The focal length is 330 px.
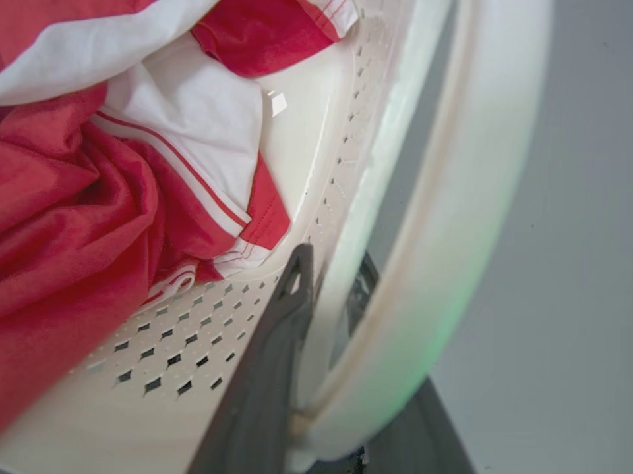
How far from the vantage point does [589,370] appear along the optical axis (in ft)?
1.09

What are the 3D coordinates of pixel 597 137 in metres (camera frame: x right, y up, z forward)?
(0.323, 0.114, 0.356)

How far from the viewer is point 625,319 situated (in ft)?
1.11

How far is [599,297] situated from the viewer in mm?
334

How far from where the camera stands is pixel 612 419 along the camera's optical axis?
33.2cm

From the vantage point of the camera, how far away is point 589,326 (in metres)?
0.33

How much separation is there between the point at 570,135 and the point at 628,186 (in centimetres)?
9.0

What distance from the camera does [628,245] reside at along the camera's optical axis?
1.155 feet

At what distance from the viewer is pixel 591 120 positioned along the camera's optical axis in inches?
13.99

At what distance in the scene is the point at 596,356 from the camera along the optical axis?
334 millimetres

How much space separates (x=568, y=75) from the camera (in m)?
0.35

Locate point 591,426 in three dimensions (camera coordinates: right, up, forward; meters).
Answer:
(0.297, -0.206, 0.333)

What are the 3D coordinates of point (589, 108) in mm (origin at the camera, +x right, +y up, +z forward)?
(313, 147, 355)
